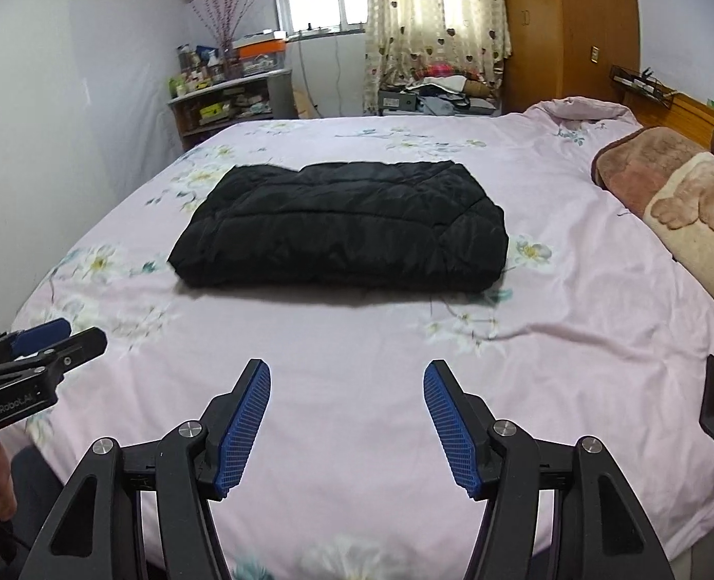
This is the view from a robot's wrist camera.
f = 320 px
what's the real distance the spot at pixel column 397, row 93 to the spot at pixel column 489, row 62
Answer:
Just about 66.5 cm.
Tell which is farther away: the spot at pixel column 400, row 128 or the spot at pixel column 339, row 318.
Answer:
The spot at pixel column 400, row 128 sits farther back.
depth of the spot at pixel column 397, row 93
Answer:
I'd estimate 161.6 cm.
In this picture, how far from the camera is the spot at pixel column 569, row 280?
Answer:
Roughly 40.8 cm from the viewpoint.
